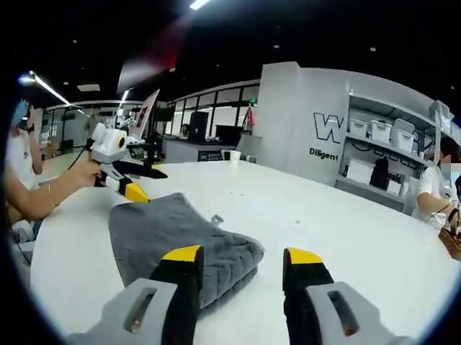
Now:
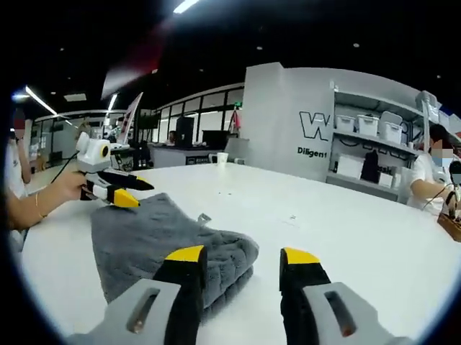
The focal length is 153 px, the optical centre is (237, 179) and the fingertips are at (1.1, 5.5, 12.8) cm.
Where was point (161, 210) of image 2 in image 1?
[178, 209]
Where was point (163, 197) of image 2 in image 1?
[180, 196]
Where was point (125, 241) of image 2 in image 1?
[146, 237]
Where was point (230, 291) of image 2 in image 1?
[237, 287]
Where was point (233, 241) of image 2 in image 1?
[243, 243]
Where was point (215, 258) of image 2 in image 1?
[228, 258]
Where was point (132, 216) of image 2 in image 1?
[149, 213]
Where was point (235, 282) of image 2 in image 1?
[241, 280]
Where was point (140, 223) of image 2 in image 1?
[158, 221]
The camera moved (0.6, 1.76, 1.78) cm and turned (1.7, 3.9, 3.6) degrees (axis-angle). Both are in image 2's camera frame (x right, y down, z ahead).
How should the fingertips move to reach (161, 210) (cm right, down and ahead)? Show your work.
In image 1: (178, 209)
Lens distortion: small
Without the rotation = (178, 209) rotated by (-1.7, -3.9, -3.6) degrees = (167, 219)
Shift in y = 219 - 210 = 9 px, too small to triangulate
Depth ~ 24.4 cm
Right of the camera ~ -13.4 cm
Down from the camera ~ 5.5 cm
From the fingertips = (right, down, depth) - fingertips = (-13.4, 5.5, 24.4) - (1.1, 5.5, 12.8) = (-14.5, 0.0, 11.6) cm
Is that point where the fingertips would close? no
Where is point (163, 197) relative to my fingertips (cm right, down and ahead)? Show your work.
In image 1: (180, 196)
Lens distortion: small
Without the rotation = (180, 196) rotated by (-1.7, -3.9, -3.6) degrees = (169, 205)
Shift in y = 205 - 197 = 8 px, too small to triangulate
Depth ~ 27.8 cm
Right of the camera ~ -14.6 cm
Down from the camera ~ 3.6 cm
From the fingertips = (right, down, depth) - fingertips = (-14.6, 3.6, 27.8) - (1.1, 5.5, 12.8) = (-15.7, -1.9, 15.0) cm
Is that point where the fingertips would close? no
